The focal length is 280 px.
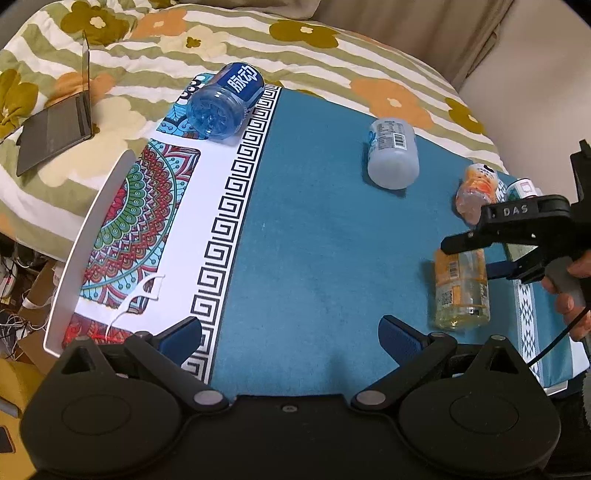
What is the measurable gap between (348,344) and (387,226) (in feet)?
0.443

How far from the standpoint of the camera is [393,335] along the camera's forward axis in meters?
0.123

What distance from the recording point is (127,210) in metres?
0.217

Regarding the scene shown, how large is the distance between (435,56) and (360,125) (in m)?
1.317

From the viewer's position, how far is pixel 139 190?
0.229m

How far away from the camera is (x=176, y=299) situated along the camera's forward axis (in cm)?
20.8

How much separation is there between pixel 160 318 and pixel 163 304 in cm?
1.2

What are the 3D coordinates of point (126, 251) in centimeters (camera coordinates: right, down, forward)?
(-14.1, -0.4, 20.7)

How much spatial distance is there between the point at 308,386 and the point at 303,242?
0.128m

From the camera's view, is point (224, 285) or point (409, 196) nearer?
point (224, 285)

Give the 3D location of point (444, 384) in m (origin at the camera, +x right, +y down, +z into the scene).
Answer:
(0.042, 0.035, 0.061)

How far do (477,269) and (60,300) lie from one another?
1.180 feet

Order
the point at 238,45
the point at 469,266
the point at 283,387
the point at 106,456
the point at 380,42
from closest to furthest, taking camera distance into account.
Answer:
the point at 106,456, the point at 283,387, the point at 469,266, the point at 238,45, the point at 380,42

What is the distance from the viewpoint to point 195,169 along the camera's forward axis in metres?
0.259

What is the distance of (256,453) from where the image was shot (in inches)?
1.72

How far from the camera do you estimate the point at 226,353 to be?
0.202 metres

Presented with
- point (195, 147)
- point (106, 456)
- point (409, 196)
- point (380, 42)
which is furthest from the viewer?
point (380, 42)

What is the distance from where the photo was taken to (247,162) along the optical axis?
10.85 inches

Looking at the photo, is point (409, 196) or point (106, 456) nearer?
point (106, 456)

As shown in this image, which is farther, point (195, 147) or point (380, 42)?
point (380, 42)

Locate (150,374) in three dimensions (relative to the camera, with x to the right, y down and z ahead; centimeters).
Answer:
(-4.2, 3.6, 6.9)

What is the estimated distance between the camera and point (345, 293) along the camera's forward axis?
245 mm

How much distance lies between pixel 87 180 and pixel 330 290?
511mm
